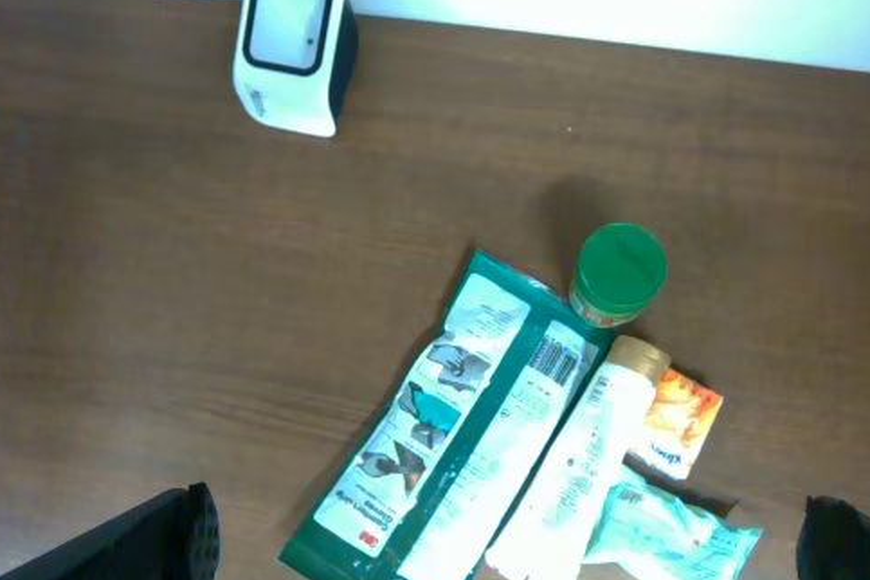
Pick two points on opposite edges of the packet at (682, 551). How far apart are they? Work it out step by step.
Actual size ≈ 10.6 cm
Endpoints: (603, 515), (737, 577)
Apparent size = sqrt((737 - 603)^2 + (577 - 515)^2) = 148 px
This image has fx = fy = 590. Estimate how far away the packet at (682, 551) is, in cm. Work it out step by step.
Depth = focal length * actual size / apparent size = 590 * 10.6 / 148 = 42.3 cm
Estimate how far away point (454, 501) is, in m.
0.47
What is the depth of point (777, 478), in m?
0.48
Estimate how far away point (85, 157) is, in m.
0.57
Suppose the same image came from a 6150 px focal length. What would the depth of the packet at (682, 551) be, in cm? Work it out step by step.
Depth = focal length * actual size / apparent size = 6150 * 10.6 / 148 = 440.5 cm
